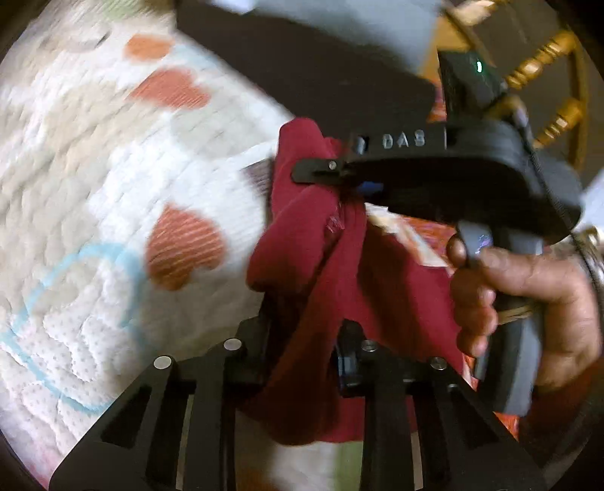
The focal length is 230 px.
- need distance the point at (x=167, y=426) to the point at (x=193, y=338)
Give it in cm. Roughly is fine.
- 9 cm.
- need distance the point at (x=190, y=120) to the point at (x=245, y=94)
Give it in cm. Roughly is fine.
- 15 cm.
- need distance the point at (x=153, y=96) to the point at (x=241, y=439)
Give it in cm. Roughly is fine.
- 32 cm.
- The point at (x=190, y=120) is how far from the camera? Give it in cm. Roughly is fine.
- 21 cm.
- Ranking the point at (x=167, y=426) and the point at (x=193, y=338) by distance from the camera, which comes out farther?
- The point at (x=193, y=338).
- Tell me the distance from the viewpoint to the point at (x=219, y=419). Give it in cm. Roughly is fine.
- 5 cm.
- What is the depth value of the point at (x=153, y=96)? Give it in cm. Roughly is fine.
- 18 cm.
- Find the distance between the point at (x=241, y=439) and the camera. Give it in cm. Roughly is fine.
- 11 cm.
